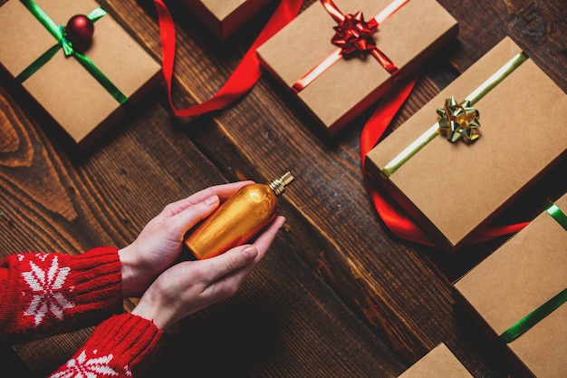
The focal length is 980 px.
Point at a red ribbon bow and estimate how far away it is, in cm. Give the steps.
Pixel: (355, 34)
Opposite edges: (331, 42), (377, 26)
Size in pixels = √((377 − 331)² + (42 − 26)²) = 49 px
Actual size ≈ 5.4 cm
Depth = focal length × actual size / size in pixels = 980 × 5.4 / 49 = 108.0 cm
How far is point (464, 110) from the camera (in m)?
1.076
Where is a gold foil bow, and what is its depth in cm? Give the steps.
Pixel: (458, 121)
Opposite edges: (445, 100), (474, 140)
Size in pixels = √((474 − 445)² + (140 − 100)²) = 49 px
Actual size ≈ 5.5 cm
Depth = focal length × actual size / size in pixels = 980 × 5.5 / 49 = 110.0 cm
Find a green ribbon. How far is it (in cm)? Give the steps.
Pixel: (467, 100)
Opposite edges: (384, 174), (525, 54)
Size in pixels = √((525 − 384)² + (174 − 54)²) = 185 px
Actual size ≈ 20.7 cm
Depth = focal length × actual size / size in pixels = 980 × 20.7 / 185 = 109.7 cm
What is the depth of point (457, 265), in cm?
112.1
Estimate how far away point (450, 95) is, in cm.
110.5
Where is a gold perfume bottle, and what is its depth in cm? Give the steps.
Pixel: (237, 218)
Opposite edges: (192, 252), (293, 176)
Size in pixels = √((293 − 192)² + (252 − 176)²) = 126 px
Actual size ≈ 13.2 cm
Depth = focal length × actual size / size in pixels = 980 × 13.2 / 126 = 102.7 cm
